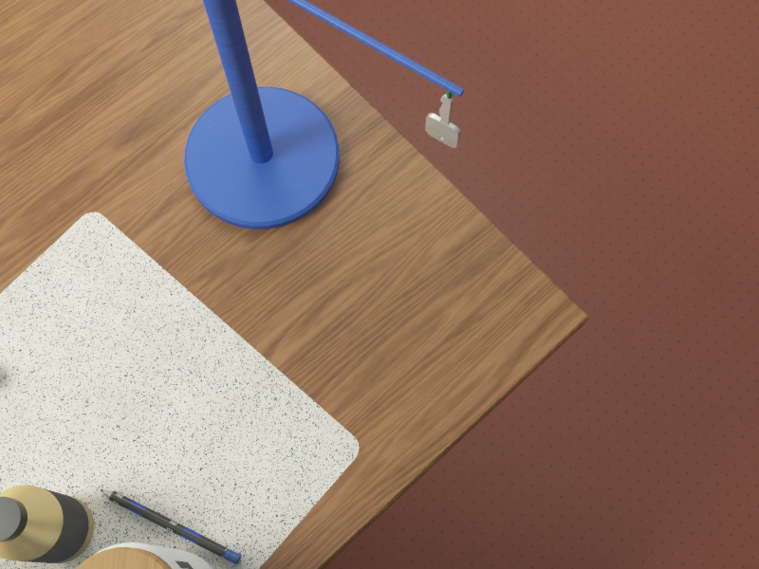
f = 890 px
### How far does point <263, 97> lie from the point of view of this shot, in cm? Number only.
84.6

### How far does point <23, 494> lie from the point of view of this shot, in cm? Number only.
64.1

### How far does the pen at <173, 526> lie from the point of view of this shot, in cm? Number only.
72.5

### How far does point <137, 173> lie from the point of view of this shot, in cm? Number only.
83.7

